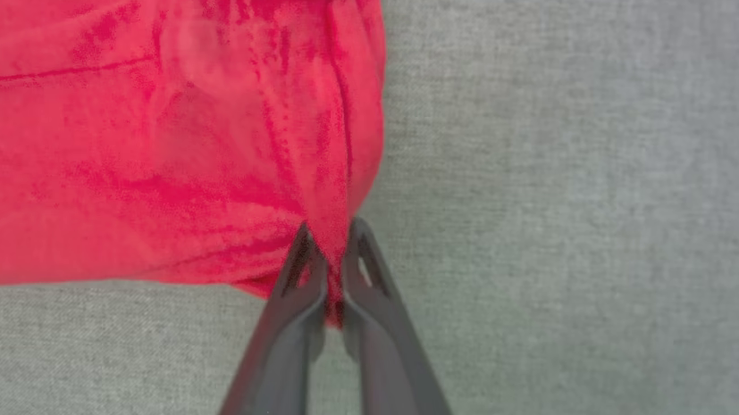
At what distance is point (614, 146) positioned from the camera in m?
0.132

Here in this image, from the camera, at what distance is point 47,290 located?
12.2 cm

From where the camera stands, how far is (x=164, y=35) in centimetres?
11.3

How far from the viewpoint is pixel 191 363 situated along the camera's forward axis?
129mm

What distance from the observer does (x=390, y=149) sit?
0.126m

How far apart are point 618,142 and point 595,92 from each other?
1.6 cm

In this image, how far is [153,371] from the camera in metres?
0.128

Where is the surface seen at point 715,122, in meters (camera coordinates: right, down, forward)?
(0.102, -0.025, 0.135)

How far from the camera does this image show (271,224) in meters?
0.119

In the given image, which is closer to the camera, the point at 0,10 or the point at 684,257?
the point at 0,10

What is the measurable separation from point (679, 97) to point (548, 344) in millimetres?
82

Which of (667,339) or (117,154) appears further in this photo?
(667,339)

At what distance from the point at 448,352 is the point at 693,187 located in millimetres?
87

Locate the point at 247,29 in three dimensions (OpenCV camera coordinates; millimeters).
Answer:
(-33, -48, 114)

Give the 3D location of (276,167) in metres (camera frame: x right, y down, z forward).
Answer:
(-0.025, -0.011, 0.114)

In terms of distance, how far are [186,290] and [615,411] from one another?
0.447ft

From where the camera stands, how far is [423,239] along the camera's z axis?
0.129 metres

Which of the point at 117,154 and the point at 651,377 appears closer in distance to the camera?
the point at 117,154

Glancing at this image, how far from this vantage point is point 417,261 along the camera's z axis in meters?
0.130

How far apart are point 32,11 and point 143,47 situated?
3.5cm

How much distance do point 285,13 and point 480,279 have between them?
9.3cm
